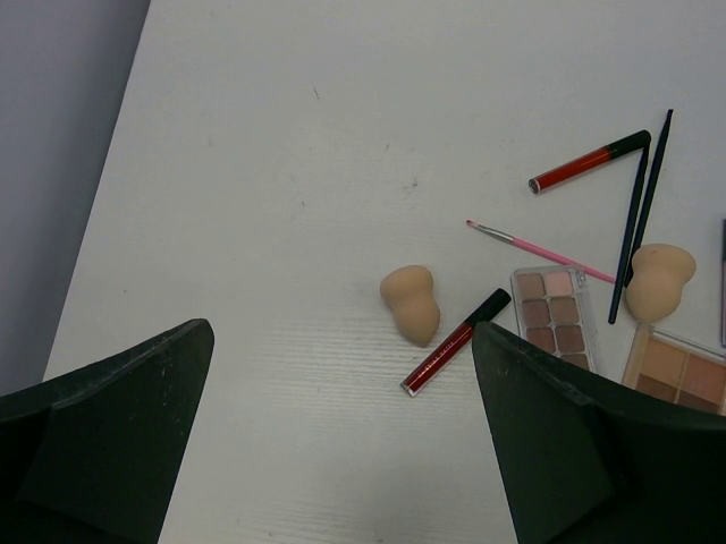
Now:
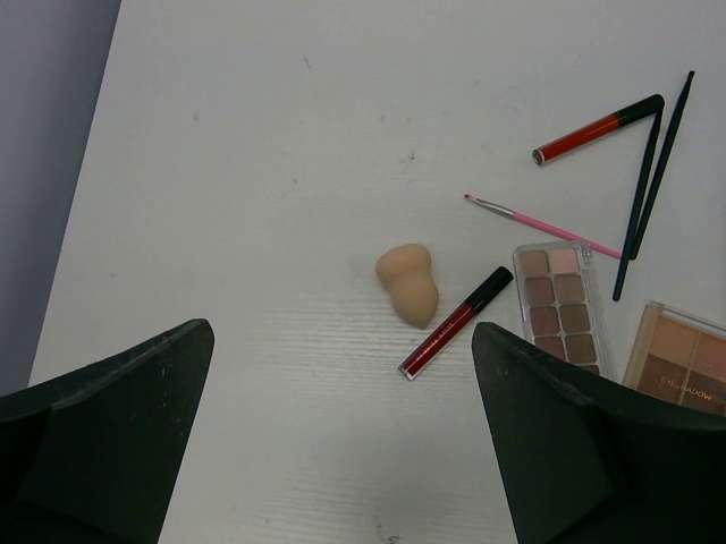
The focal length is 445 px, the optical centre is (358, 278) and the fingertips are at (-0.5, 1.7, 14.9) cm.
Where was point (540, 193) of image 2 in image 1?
[537, 220]
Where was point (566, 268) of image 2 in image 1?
[561, 290]
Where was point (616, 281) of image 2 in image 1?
[611, 305]
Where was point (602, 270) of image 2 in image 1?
[596, 293]
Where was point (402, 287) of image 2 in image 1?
[405, 306]
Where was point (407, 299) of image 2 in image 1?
[410, 318]
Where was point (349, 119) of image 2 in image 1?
[356, 147]
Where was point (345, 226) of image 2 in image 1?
[350, 247]
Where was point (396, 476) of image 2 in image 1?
[397, 491]
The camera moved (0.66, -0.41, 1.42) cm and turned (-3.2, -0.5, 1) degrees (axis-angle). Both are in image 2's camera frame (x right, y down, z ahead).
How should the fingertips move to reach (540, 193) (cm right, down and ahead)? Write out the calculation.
Match in image 1: (537, 220)
Lens distortion: small
With the camera's turn undone = (537, 220) rotated by (3.2, 0.5, -1) degrees = (542, 191)
Disparity in x = 542 - 540 = 2 px, too small to triangulate
Depth ≈ 33.3 cm
Right of the camera ≈ 13.7 cm
Down from the camera ≈ -6.5 cm
Offset = (right, down, depth) - fingertips = (13.7, -6.5, 33.3) - (-0.5, 1.7, 14.9) = (14.2, -8.2, 18.4) cm
Would the fingertips close on that exact spot? no
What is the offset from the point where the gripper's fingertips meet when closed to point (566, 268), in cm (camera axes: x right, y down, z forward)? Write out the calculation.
Match in image 1: (561, 290)
Lens distortion: small
With the camera's turn undone = (561, 290) rotated by (3.2, 0.5, -1) degrees = (566, 262)
Disparity in y = 262 - 268 = -6 px, too small to triangulate
Depth ≈ 31.4 cm
Right of the camera ≈ 14.8 cm
Down from the camera ≈ -0.8 cm
Offset = (right, down, depth) - fingertips = (14.8, -0.8, 31.4) - (-0.5, 1.7, 14.9) = (15.3, -2.5, 16.5) cm
Would the fingertips close on that exact spot? no
